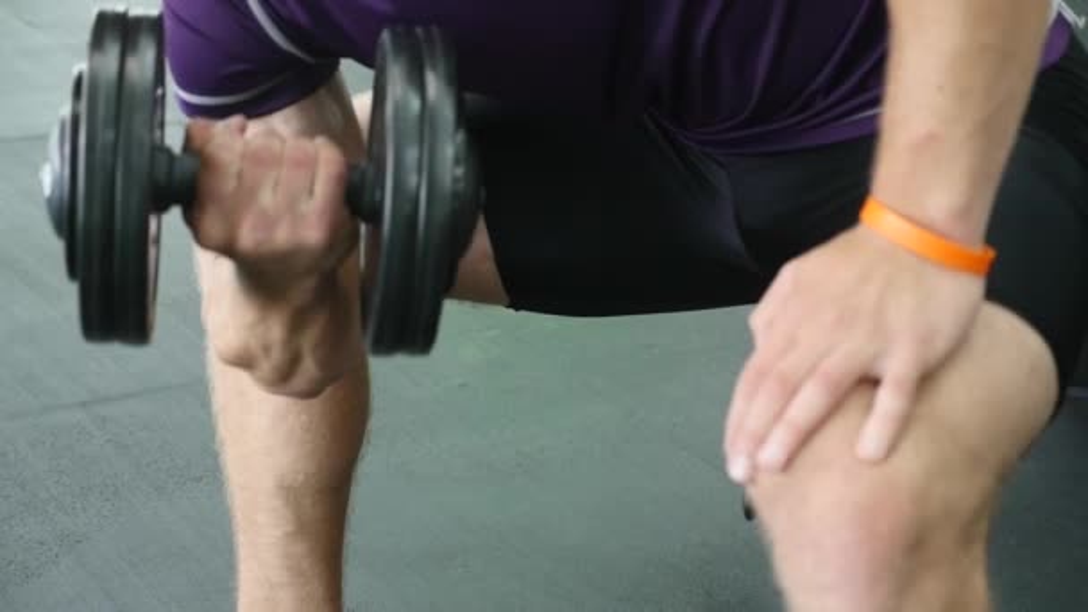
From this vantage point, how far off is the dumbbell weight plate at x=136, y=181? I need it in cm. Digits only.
120
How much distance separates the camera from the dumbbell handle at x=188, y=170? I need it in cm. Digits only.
124
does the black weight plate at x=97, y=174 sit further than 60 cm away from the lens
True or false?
true
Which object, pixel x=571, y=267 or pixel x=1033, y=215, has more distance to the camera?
pixel x=571, y=267
